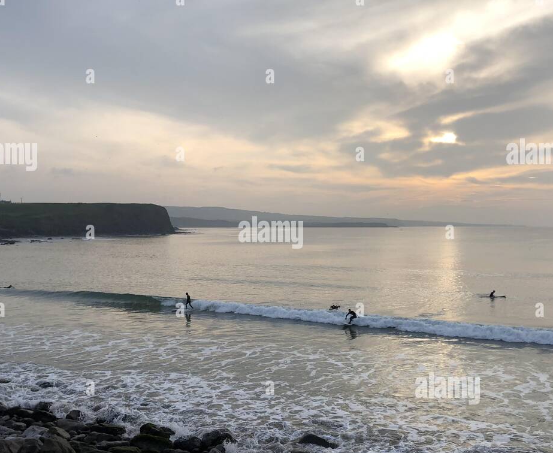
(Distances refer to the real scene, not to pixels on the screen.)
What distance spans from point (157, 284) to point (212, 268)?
642 inches

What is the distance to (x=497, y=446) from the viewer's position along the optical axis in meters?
11.4

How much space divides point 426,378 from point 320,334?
362 inches

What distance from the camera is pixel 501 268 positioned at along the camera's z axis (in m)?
66.2

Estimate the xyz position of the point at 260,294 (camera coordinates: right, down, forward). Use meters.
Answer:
(-1.32, 5.78, 40.14)

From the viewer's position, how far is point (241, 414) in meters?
13.5

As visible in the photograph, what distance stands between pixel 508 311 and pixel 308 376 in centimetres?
2154

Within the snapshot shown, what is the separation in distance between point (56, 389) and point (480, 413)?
43.8 feet

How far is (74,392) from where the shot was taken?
1518 centimetres

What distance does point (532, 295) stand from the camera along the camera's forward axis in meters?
41.6

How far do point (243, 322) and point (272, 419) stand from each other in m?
16.3

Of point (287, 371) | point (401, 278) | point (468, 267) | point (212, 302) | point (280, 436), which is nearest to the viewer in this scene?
point (280, 436)

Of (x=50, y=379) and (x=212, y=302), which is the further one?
(x=212, y=302)

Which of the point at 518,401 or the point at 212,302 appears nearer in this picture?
the point at 518,401

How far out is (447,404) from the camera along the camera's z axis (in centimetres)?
1454

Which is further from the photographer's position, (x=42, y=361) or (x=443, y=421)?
(x=42, y=361)

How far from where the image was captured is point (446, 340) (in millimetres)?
25173

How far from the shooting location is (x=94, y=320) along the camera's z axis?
28.5 meters

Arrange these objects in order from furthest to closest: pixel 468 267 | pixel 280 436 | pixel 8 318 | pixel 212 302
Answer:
1. pixel 468 267
2. pixel 212 302
3. pixel 8 318
4. pixel 280 436

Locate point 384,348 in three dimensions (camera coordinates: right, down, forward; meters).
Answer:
(5.22, 5.89, 22.82)

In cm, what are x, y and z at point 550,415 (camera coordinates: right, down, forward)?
(786, 544, 1352)

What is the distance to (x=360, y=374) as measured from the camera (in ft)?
58.9

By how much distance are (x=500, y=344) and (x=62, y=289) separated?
34553mm
